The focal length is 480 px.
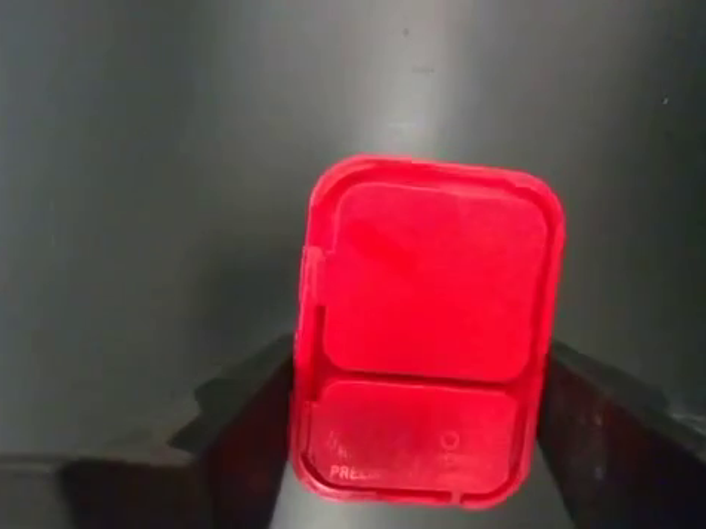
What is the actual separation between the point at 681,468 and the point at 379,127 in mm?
133

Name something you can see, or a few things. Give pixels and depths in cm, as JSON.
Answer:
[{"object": "red spice tin", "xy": [427, 332], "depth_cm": 8.8}]

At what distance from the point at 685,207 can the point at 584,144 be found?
1.82 inches

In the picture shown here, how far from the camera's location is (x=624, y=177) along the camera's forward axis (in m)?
0.171

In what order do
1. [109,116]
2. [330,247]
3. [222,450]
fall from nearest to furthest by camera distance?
[222,450]
[330,247]
[109,116]

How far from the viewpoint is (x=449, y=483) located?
92mm

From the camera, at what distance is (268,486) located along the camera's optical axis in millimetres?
82

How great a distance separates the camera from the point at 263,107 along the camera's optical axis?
0.531ft

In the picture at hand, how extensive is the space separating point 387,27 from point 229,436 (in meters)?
0.143

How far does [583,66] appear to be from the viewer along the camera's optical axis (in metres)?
0.166

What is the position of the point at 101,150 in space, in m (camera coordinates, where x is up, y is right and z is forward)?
(0.037, -0.082, 0.160)

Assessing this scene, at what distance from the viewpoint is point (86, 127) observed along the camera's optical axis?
15.9 centimetres

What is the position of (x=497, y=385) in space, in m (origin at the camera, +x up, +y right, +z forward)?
(-0.023, 0.027, 0.090)

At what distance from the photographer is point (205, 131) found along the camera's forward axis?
0.530 feet

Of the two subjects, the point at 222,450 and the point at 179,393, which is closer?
the point at 222,450

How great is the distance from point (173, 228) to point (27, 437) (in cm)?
9.0

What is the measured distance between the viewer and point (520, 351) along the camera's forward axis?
3.49 inches

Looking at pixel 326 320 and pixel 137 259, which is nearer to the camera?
pixel 326 320
